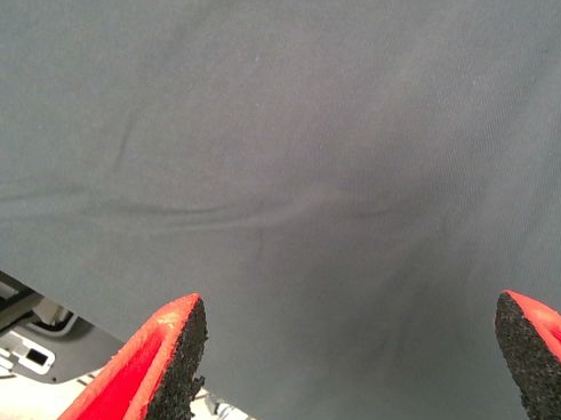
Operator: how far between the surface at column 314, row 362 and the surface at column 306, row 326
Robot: It's about 21 millimeters.
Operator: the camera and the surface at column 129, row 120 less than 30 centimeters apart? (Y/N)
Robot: Y
